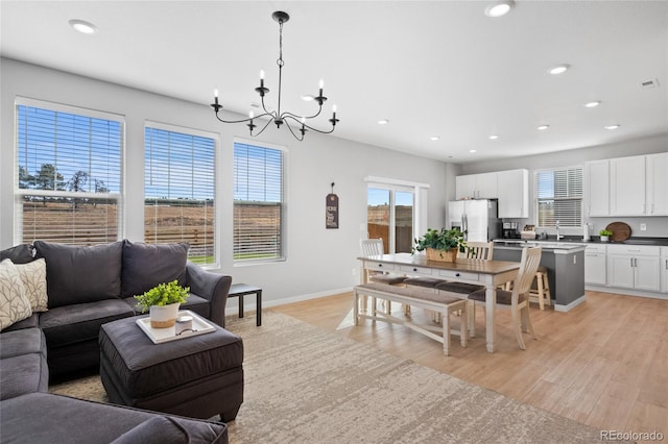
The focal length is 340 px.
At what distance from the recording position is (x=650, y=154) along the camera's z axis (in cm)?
562

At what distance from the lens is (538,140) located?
587cm

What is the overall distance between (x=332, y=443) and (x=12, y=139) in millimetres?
3692

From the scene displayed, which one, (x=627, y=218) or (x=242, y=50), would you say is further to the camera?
(x=627, y=218)

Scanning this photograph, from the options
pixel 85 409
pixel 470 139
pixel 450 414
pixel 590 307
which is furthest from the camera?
pixel 470 139

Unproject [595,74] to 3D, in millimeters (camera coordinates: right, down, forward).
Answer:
(2502, -1413, 3266)

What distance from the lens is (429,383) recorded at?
257 centimetres

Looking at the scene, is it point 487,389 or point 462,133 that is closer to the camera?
point 487,389

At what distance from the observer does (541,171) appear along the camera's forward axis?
7.10m

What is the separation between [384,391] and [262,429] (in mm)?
903

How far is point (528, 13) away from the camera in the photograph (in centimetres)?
231

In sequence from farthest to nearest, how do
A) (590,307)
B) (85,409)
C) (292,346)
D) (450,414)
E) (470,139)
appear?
(470,139)
(590,307)
(292,346)
(450,414)
(85,409)

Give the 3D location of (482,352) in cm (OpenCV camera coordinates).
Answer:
(139, 123, 320)

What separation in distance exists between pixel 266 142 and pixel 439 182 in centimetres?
465

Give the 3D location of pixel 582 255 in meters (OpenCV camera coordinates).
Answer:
(3.82, 0.52, 5.23)

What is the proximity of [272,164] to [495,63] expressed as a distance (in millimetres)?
3105

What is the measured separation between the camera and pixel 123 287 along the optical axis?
3.25m

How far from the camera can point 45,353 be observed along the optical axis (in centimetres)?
207

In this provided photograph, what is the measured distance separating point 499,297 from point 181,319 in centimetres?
289

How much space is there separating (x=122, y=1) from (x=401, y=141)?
461 cm

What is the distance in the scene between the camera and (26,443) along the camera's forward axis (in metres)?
1.13

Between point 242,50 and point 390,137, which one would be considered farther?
point 390,137

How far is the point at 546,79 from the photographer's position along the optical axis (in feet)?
11.2
